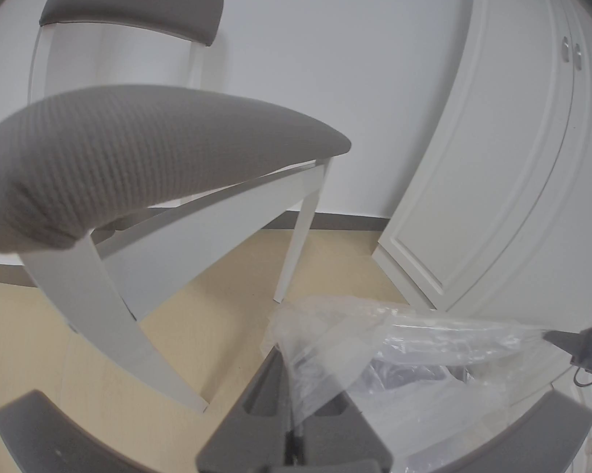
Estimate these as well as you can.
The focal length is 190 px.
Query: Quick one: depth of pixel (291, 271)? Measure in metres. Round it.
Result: 0.45 m
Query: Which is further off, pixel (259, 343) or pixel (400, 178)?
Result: Pixel (400, 178)
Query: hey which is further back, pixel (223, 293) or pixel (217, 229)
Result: Pixel (223, 293)
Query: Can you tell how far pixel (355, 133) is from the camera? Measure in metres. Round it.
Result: 0.67 m
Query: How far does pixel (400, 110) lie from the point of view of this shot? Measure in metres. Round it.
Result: 0.65 m
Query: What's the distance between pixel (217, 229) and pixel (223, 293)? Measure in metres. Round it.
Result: 0.43 m
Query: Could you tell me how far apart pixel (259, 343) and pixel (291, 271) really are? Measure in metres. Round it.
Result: 0.19 m
